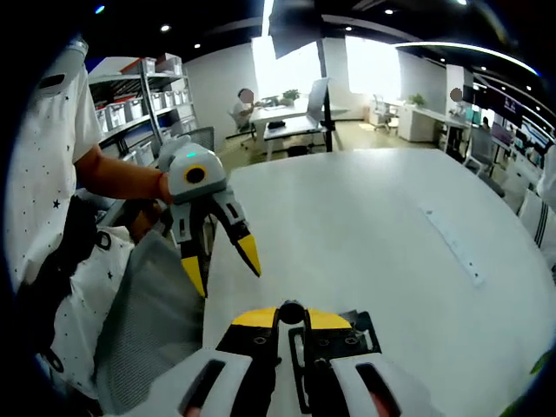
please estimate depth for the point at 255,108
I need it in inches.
111.3 in
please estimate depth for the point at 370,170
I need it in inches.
24.3 in
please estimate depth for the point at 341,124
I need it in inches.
154.0 in
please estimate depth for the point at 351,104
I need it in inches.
147.3 in
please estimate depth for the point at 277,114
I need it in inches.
78.0 in
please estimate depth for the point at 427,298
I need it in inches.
9.9 in
